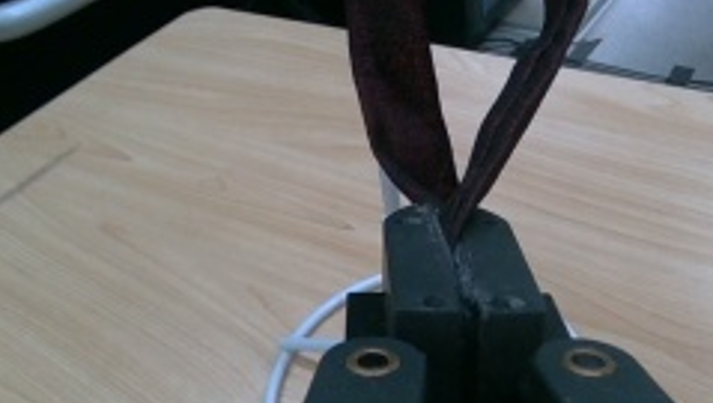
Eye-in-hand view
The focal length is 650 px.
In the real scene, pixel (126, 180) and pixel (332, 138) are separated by 135 mm, point to point.
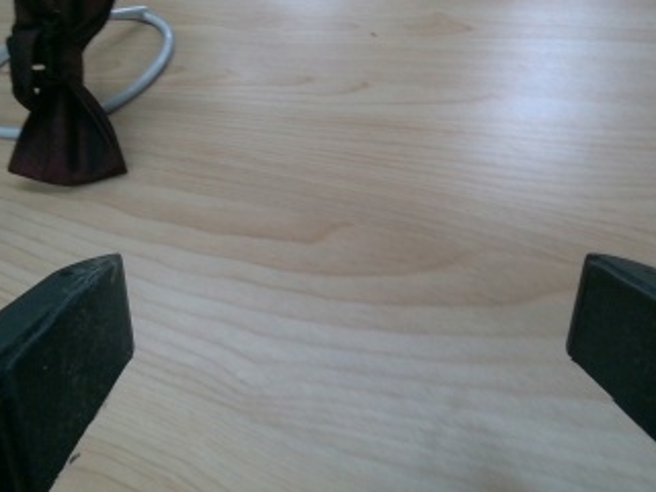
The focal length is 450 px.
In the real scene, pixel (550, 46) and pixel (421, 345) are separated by 190 mm, point to point.
